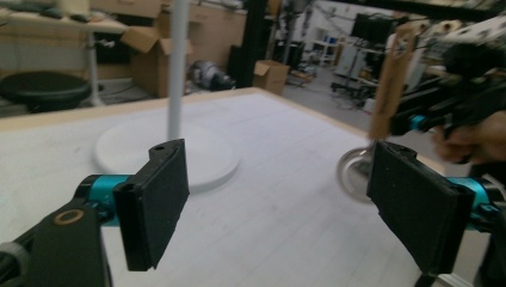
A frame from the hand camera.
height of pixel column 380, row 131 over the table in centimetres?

12.7cm

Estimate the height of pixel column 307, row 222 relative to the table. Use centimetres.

0.0cm

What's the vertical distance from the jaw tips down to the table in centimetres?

16.1cm

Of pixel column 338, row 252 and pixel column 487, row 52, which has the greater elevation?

Pixel column 487, row 52

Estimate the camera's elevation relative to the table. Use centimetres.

21.7cm

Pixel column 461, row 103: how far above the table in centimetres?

17.2cm

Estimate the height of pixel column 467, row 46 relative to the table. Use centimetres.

22.5cm

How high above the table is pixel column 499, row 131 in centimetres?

15.1cm

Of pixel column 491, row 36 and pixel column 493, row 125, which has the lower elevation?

Pixel column 493, row 125

